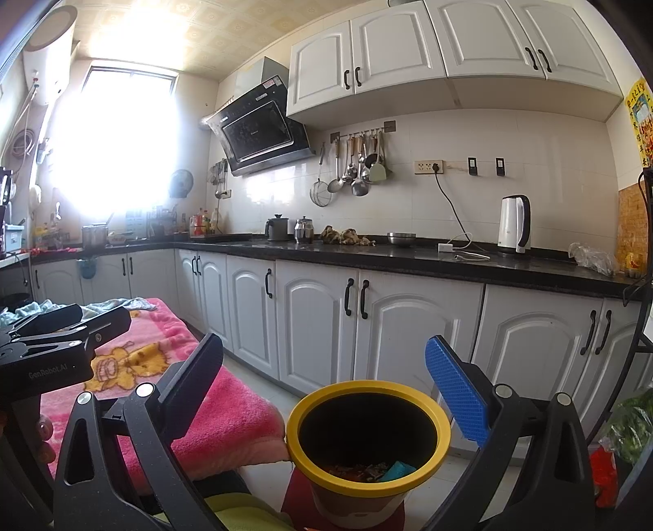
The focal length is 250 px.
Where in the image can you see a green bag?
[627, 424]

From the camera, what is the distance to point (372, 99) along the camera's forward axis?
3.407 ft

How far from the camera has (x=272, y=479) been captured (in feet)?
2.06

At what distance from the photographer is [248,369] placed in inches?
53.84

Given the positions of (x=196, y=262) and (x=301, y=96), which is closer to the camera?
(x=301, y=96)

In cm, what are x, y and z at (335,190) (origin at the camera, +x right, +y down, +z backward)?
(6.8, -47.8, -148.5)

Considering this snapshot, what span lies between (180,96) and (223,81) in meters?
0.59

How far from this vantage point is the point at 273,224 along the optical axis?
1.63 meters

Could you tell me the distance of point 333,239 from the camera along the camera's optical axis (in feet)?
4.42

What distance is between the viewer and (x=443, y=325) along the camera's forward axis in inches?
25.95

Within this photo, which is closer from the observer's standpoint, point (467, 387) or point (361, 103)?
point (467, 387)

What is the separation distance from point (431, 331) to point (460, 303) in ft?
0.41

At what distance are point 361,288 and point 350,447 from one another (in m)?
0.49

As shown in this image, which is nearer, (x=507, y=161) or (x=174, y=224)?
(x=507, y=161)

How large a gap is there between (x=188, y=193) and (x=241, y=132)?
1044 mm

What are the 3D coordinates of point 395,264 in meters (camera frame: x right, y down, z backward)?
(0.209, -0.011, -0.716)

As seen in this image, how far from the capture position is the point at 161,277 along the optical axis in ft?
5.58

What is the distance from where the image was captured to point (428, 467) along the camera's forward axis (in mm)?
248
